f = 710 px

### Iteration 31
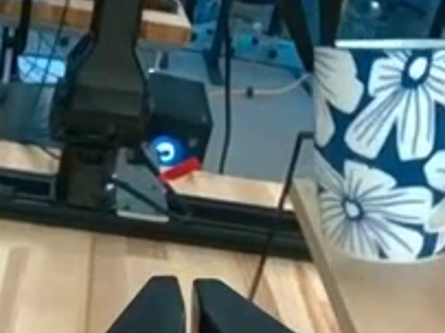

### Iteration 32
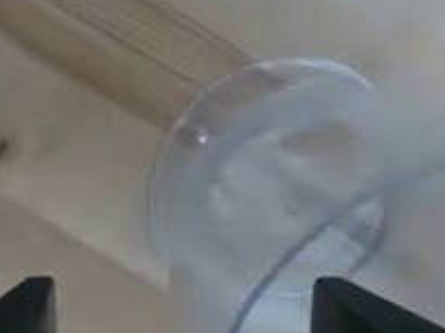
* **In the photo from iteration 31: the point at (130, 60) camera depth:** 616 mm
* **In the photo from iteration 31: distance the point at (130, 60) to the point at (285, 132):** 3359 mm
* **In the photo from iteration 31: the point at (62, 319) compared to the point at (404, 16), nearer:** the point at (62, 319)
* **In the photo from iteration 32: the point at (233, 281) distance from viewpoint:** 183 mm
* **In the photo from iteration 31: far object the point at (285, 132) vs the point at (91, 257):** the point at (285, 132)
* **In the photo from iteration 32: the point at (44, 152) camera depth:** 163 mm
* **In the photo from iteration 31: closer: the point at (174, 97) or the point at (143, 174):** the point at (143, 174)
